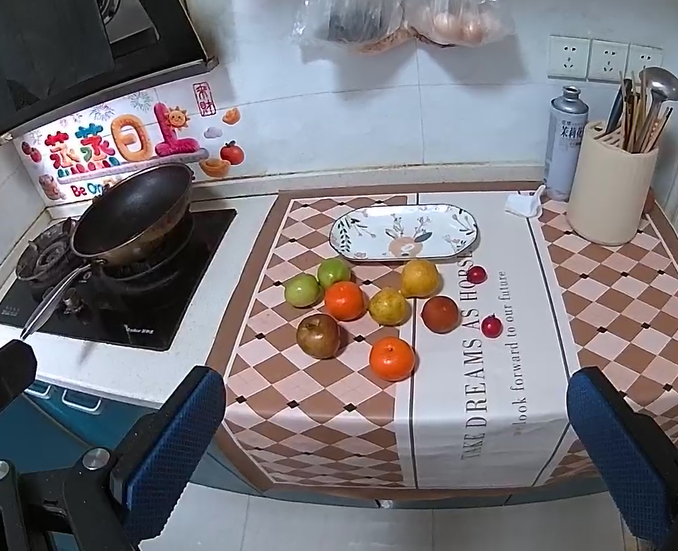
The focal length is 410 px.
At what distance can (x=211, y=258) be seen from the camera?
32.77 inches

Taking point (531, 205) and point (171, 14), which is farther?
point (531, 205)

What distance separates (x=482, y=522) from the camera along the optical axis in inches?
39.32

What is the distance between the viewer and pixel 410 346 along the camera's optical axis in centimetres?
59.9

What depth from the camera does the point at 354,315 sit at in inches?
25.22

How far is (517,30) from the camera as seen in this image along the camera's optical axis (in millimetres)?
615

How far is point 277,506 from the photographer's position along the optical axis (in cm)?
115.4

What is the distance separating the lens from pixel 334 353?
0.59 m

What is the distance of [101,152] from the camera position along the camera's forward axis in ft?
3.15

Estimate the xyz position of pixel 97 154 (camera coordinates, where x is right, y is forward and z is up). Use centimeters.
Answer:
(-68.5, 96.6, 31.9)

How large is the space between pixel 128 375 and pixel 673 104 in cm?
105.1

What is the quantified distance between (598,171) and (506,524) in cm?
100.5

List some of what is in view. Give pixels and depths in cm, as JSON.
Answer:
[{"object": "brown apple", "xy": [318, 336], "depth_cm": 58.5}, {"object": "black wok", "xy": [132, 216], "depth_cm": 87.0}, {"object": "checkered cloth", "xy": [291, 399], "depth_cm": 57.0}, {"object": "cream utensil holder", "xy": [611, 189], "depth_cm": 58.0}, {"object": "dark red fruit", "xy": [440, 314], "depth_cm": 58.4}, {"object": "oval patterned plate", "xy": [403, 234], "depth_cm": 76.9}]

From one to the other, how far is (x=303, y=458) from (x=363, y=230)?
438mm

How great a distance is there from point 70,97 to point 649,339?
126.9 centimetres

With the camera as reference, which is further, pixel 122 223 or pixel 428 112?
pixel 122 223

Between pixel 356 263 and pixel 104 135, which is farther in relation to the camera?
pixel 104 135

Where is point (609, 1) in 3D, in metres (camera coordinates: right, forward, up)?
(0.491, 0.515, 0.516)
